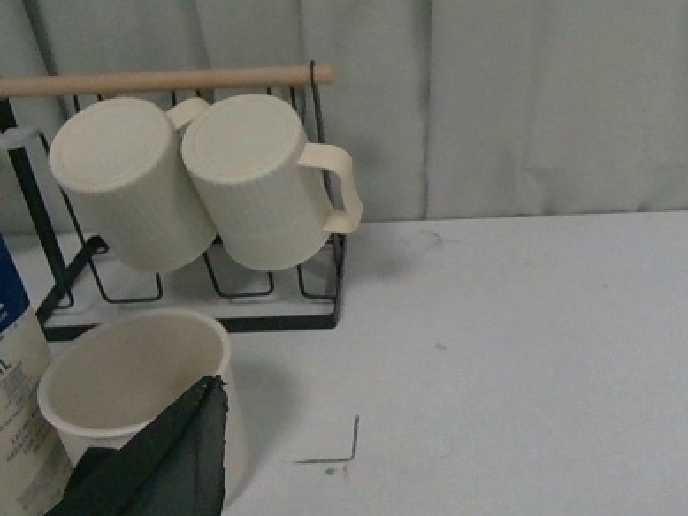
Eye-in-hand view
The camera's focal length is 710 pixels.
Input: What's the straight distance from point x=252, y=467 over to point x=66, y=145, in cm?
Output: 22.3 cm.
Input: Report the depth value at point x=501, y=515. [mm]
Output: 377 mm.
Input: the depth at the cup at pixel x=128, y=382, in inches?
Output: 16.7 in.
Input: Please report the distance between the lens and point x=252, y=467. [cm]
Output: 42.4 cm.
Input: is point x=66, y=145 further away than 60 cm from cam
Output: No.
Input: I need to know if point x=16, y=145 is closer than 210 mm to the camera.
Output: No.
